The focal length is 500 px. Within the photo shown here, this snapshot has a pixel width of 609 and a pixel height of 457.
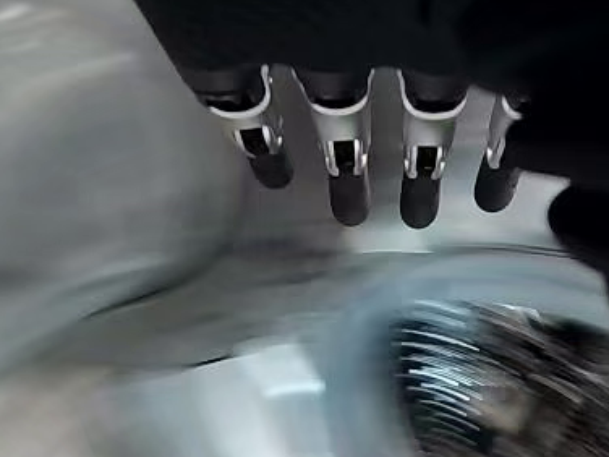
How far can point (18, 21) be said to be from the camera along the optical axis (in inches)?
7.07

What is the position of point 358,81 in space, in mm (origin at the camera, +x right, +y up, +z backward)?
(16, 42, -152)

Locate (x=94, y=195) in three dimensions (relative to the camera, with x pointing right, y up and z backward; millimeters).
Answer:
(-79, 11, -219)

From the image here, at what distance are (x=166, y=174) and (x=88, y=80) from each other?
0.04m

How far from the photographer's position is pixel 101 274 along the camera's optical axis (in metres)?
0.25

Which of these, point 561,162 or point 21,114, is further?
point 21,114

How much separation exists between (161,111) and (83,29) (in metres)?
0.03

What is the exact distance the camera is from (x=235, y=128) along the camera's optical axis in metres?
0.19

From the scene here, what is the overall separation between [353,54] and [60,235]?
181 mm

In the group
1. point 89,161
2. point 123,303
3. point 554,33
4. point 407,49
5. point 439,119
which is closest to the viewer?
point 554,33

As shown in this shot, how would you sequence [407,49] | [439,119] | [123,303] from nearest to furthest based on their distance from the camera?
[407,49], [439,119], [123,303]

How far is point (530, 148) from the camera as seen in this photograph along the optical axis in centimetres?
6.5

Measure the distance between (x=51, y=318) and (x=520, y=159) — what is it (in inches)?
10.25

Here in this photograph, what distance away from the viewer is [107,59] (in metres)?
0.18

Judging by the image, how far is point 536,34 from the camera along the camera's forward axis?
55mm

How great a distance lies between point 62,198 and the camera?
8.66 inches

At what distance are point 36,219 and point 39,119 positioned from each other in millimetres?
46

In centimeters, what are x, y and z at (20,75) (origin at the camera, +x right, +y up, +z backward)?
(-8.7, 4.7, -18.9)

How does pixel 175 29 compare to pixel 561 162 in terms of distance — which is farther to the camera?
pixel 175 29

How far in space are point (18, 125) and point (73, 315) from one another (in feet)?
0.43

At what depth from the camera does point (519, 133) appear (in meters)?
0.07

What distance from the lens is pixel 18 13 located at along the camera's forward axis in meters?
0.18
